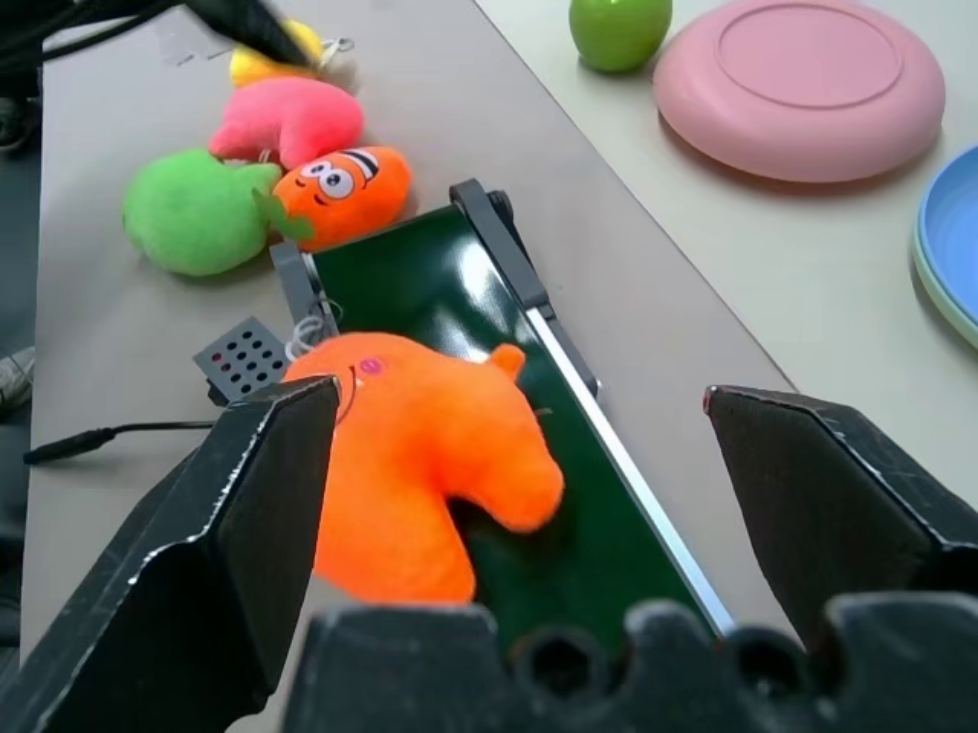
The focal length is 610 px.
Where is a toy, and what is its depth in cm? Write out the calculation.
Position in the image: (191, 214)
Edges: (185, 274), (209, 156)
Span in the image = √((209 - 185)² + (274 - 156)²) = 120 px
Real span ≈ 7.5 cm
Distance = focal length × real span / span in the image = 610 × 7.5 / 120 = 38.1 cm
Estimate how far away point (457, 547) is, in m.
0.20
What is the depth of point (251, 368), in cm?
30.6
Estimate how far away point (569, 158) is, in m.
0.42
